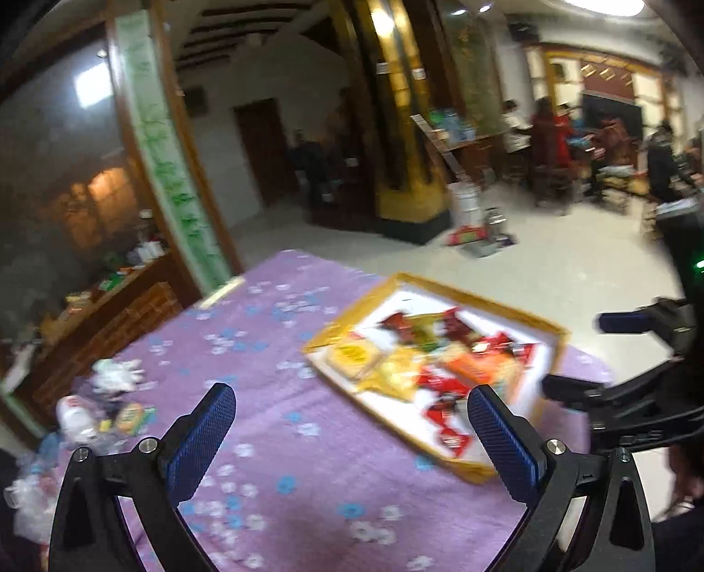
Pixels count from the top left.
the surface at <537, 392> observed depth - 0.3m
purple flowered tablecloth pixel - <283, 368>
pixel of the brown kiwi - not in the image
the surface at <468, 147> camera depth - 2.4m
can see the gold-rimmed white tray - yes
